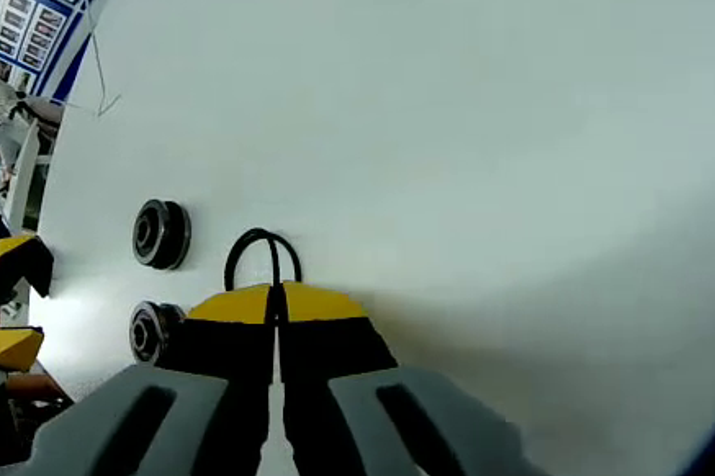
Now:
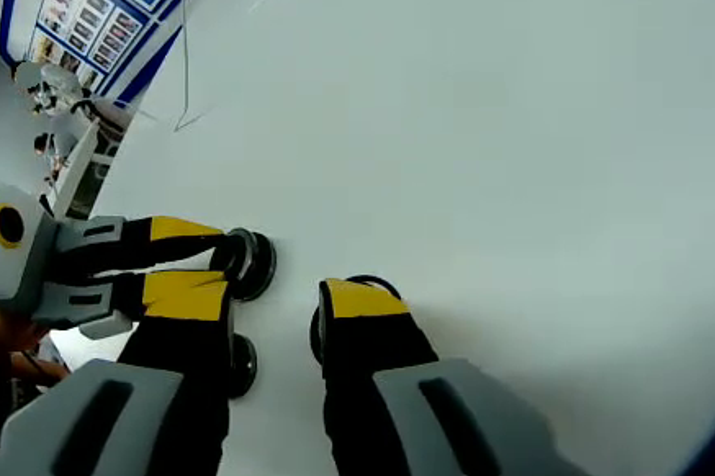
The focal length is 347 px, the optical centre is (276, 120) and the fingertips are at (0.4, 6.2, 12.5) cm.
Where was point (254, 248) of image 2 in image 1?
[165, 216]
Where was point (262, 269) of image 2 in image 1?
[177, 235]
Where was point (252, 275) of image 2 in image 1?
[167, 243]
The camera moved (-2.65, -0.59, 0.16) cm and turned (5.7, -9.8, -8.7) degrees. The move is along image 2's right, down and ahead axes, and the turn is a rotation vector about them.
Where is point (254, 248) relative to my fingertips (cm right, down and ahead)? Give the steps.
Match in image 1: (165, 216)
Lens distortion: too large to triangulate
Depth by eye ≈ 18.2 cm
Right of the camera ≈ -1.2 cm
Down from the camera ≈ 7.0 cm
From the fingertips = (right, down, depth) - fingertips = (-1.2, 7.0, 18.2) - (0.4, 6.2, 12.5) = (-1.6, 0.8, 5.7) cm
If I closed now, would that point be between the fingertips? no
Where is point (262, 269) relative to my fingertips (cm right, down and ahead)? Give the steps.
Match in image 1: (177, 235)
Lens distortion: too large to triangulate
Depth by eye ≈ 17.8 cm
Right of the camera ≈ -0.8 cm
Down from the camera ≈ 8.1 cm
From the fingertips = (right, down, depth) - fingertips = (-0.8, 8.1, 17.8) - (0.4, 6.2, 12.5) = (-1.2, 1.9, 5.3) cm
If I closed now, would that point be between the fingertips? no
